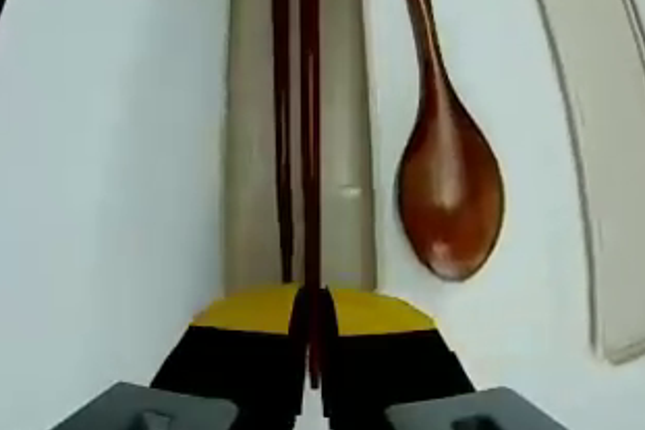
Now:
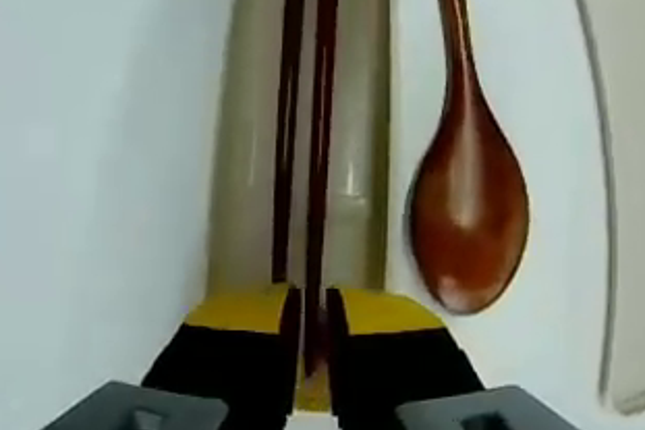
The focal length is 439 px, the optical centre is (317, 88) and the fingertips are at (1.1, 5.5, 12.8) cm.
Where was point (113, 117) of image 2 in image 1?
[125, 137]
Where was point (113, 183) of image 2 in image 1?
[129, 198]
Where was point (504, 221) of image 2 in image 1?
[481, 195]
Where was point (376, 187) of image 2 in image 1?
[365, 179]
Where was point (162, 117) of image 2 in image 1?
[170, 133]
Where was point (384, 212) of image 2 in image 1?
[372, 203]
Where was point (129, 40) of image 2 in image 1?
[135, 64]
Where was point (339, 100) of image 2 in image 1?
[326, 104]
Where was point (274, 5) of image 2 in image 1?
[262, 21]
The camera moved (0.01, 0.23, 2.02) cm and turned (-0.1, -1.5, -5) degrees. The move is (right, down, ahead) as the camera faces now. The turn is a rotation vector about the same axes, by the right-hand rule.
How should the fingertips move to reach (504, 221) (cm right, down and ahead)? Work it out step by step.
Same point in image 1: (481, 195)
Lens distortion: too large to triangulate
Depth ≈ 12.1 cm
Right of the camera ≈ 5.7 cm
Down from the camera ≈ 4.1 cm
From the fingertips = (right, down, depth) - fingertips = (5.7, 4.1, 12.1) - (1.1, 5.5, 12.8) = (4.6, -1.4, -0.7) cm
Between the fingers? maybe
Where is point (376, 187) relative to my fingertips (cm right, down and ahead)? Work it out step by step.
Same point in image 1: (365, 179)
Lens distortion: small
Without the rotation = (365, 179) rotated by (0.1, 1.5, 5) degrees = (369, 183)
Shift in x = 369 - 376 = -7 px, too small to triangulate
Depth ≈ 13.5 cm
Right of the camera = (x - centre x) * depth / focal length = (376 - 317) * 13.5 / 439 = 1.8 cm
Down from the camera = (y - centre y) * depth / focal length = (187 - 88) * 13.5 / 439 = 3.0 cm
From the fingertips = (right, down, depth) - fingertips = (1.8, 3.0, 13.5) - (1.1, 5.5, 12.8) = (0.7, -2.5, 0.7) cm
Between the fingers? no
